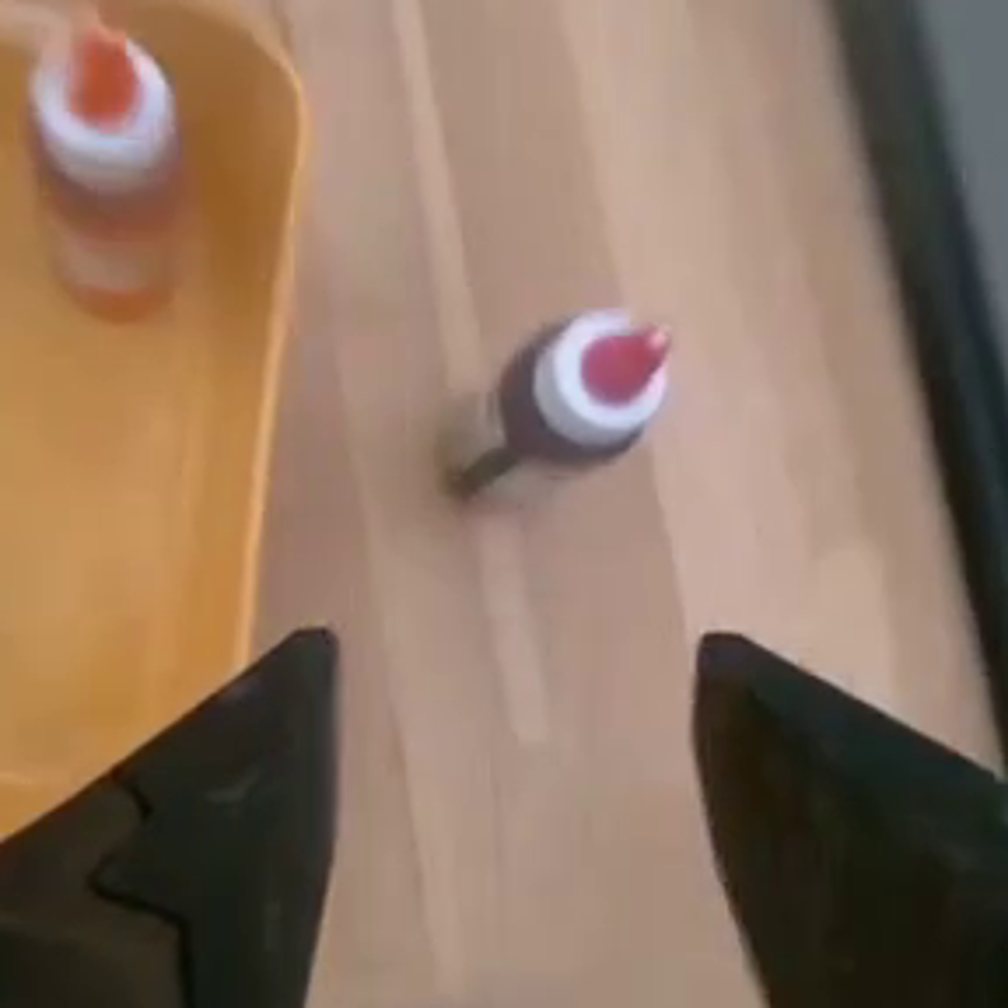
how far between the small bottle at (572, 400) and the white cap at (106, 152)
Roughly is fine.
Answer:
They're about 11 centimetres apart.
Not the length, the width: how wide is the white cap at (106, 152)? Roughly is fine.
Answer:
Probably around 3 centimetres.
